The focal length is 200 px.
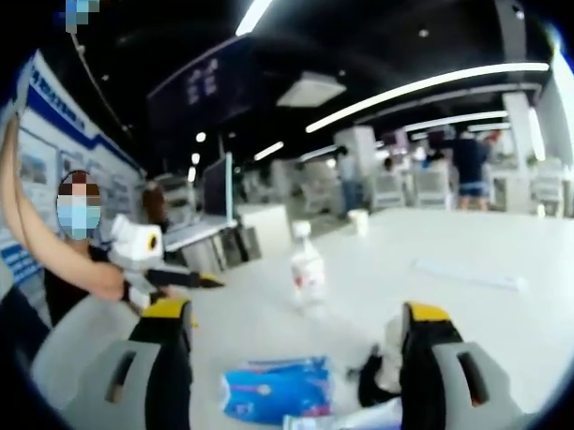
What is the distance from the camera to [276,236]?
2.221 m

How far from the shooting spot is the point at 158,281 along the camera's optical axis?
10.35 inches

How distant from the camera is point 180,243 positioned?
22.32 inches

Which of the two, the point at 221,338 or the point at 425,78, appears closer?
the point at 221,338

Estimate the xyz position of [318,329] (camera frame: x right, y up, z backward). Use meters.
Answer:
(0.053, -0.197, -0.299)

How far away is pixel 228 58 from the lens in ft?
1.789

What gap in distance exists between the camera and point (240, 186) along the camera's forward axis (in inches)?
189.82

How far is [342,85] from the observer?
9.114 ft

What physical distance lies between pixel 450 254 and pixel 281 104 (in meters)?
3.610

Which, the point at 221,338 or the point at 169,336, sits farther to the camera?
the point at 221,338

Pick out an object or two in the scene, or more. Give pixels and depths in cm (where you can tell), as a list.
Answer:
- bottle [308, 269]: 32.5 cm
- packet [279, 390]

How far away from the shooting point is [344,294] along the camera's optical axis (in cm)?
38.8

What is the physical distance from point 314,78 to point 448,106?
3.755 m

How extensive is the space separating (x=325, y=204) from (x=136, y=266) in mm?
4036

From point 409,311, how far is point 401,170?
10.623 ft

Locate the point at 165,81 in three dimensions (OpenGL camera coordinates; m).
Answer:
(-0.569, 0.620, -0.637)

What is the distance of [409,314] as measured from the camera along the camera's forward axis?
0.080 metres

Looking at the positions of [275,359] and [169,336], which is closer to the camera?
[169,336]
